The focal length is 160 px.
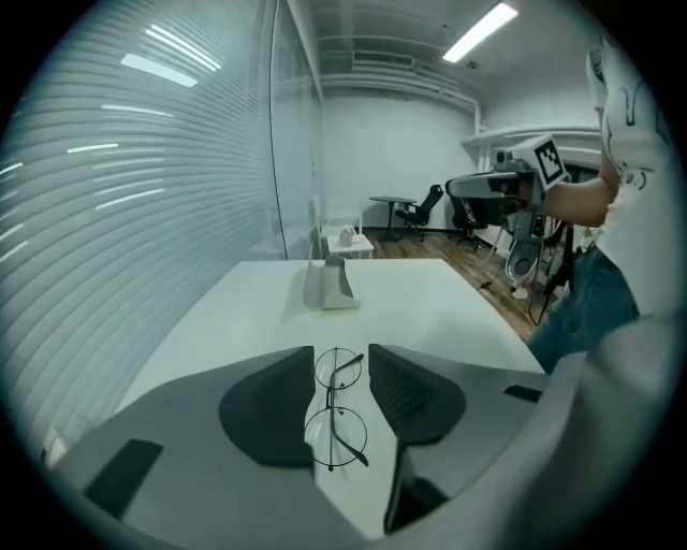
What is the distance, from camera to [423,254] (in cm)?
215.3

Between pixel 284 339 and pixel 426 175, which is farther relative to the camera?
pixel 426 175

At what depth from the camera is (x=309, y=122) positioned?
51.32 inches

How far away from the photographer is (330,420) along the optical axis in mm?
126

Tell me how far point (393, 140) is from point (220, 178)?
304.0 centimetres

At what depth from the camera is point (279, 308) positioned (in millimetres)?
265

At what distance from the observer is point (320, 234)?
160.4 centimetres

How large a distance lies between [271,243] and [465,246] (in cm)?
306.5

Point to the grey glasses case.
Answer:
[326,286]

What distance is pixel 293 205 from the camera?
1.00 metres

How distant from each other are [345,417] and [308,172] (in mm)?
1697

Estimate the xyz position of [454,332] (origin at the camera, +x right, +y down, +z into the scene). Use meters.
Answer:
(0.176, 0.096, 0.213)

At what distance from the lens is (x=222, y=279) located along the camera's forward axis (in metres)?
0.35

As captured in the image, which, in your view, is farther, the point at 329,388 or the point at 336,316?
the point at 336,316

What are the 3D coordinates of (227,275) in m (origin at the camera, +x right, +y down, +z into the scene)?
(-0.295, 0.012, 0.365)

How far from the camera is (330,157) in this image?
7.884ft

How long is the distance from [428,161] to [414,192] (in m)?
0.66

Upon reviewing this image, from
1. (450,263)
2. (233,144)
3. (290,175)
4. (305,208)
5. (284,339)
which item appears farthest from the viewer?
(450,263)
